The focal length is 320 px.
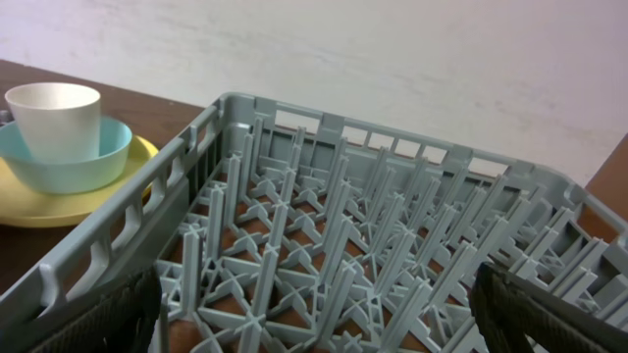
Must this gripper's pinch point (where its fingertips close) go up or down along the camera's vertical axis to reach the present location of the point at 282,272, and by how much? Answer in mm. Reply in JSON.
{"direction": "down", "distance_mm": 52}

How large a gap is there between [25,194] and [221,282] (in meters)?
0.220

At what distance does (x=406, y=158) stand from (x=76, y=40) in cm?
61.2

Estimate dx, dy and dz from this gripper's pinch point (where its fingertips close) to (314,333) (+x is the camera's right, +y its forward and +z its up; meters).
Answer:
(0.003, 0.148, -0.087)

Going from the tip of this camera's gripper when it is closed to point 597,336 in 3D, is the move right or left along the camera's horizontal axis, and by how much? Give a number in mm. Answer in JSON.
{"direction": "right", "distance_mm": 50}

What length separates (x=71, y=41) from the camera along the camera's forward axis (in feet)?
1.872

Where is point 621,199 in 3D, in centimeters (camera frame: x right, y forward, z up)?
(57.5, 58.5, -4.5)

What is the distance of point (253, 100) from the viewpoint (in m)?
0.424

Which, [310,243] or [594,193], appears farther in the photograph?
[594,193]

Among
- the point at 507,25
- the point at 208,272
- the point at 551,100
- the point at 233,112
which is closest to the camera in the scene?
the point at 208,272

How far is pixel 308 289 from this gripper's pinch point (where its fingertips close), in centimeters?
20.0

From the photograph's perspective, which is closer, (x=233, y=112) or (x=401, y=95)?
(x=233, y=112)

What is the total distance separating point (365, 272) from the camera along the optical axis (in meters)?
0.322

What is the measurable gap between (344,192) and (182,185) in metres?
0.157

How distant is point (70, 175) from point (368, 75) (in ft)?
1.495

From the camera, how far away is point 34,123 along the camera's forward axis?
0.297 m

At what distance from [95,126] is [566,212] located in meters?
0.578

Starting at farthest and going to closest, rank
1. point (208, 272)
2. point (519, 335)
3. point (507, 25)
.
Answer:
point (507, 25) > point (208, 272) > point (519, 335)

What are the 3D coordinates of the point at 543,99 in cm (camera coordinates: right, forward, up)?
(41.2, 56.0, 13.4)

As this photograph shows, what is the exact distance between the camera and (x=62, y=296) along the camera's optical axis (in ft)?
0.536

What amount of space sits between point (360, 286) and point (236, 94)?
11.14 inches

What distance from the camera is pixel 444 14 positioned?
1.662 feet

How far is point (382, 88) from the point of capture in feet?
1.872

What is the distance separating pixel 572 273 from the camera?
0.320m

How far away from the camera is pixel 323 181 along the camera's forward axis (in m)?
0.436

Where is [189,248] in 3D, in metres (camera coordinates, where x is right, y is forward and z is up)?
(-0.084, 0.220, -0.051)
